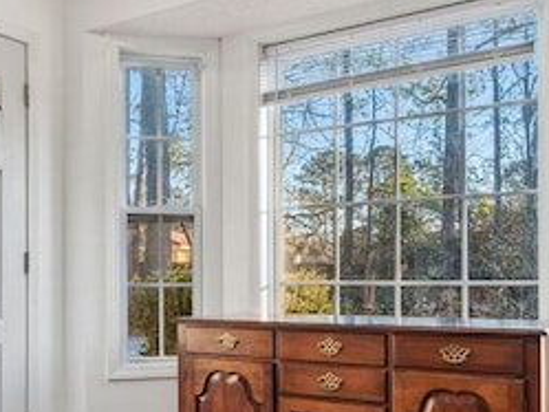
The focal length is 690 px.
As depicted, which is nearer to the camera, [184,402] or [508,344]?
[508,344]

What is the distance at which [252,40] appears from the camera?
11.7 ft

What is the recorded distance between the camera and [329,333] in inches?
101

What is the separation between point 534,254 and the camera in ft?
9.61

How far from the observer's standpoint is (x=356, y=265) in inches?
130

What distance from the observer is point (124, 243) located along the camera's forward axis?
11.2ft

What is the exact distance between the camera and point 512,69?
3041mm

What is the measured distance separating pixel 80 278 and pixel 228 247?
758 mm

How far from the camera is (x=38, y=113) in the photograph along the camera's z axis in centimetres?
330

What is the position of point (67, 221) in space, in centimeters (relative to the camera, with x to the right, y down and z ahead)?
(-105, 8, 338)

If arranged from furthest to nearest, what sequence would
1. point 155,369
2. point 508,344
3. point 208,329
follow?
point 155,369 → point 208,329 → point 508,344

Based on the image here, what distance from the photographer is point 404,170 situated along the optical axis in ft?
10.6

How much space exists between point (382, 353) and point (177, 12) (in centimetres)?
182

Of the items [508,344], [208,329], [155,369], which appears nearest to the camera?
[508,344]

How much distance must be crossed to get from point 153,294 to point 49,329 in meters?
0.55

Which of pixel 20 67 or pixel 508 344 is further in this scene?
pixel 20 67

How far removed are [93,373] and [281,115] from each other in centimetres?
159

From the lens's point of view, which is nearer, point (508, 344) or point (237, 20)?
point (508, 344)

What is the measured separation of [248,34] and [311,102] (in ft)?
1.57

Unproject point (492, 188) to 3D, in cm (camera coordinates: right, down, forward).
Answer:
(88, -6, 302)

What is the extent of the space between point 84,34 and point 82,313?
4.55ft

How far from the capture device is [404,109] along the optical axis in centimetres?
325

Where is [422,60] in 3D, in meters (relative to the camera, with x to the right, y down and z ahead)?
(0.62, -0.62, 3.23)
